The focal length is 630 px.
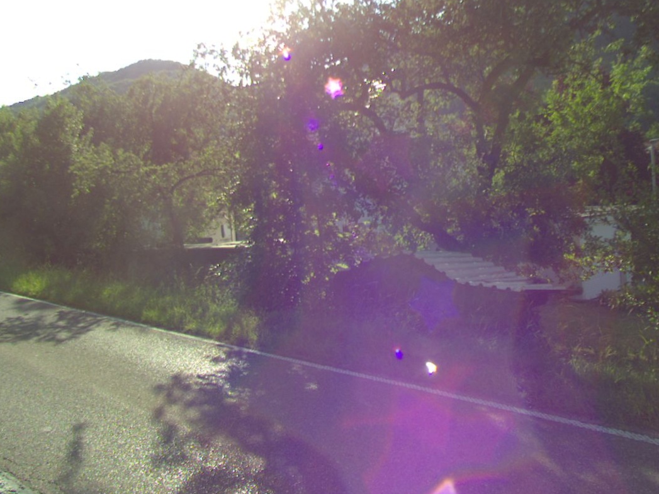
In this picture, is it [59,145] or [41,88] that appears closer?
[59,145]

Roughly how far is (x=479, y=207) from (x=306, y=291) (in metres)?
3.17

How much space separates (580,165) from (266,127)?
6.73 meters

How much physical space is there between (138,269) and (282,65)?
7490 millimetres

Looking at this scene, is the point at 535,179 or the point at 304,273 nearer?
the point at 304,273

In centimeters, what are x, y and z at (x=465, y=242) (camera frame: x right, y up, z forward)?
(241, 8, 1108)

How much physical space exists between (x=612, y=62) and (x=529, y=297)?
6577mm

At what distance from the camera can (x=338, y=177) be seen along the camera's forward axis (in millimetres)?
8756

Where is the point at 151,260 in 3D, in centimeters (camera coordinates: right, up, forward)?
(-387, -27, 1380)

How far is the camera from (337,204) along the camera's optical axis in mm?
9724

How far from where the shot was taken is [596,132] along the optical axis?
11508 millimetres

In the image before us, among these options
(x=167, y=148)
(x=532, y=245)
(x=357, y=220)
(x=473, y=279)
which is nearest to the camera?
(x=473, y=279)

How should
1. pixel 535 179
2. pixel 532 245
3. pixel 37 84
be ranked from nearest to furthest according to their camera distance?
pixel 532 245
pixel 535 179
pixel 37 84

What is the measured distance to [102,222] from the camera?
662 inches

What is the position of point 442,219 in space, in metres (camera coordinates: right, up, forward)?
(1.86, 0.45, 10.27)

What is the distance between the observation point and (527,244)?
999 centimetres

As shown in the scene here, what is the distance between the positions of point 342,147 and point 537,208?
3.76m

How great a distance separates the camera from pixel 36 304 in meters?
10.0

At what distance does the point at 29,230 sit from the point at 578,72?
46.8 feet

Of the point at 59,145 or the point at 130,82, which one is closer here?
the point at 59,145

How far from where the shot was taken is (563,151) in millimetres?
11085

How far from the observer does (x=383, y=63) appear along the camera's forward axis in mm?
10007

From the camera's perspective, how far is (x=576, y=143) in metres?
11.1
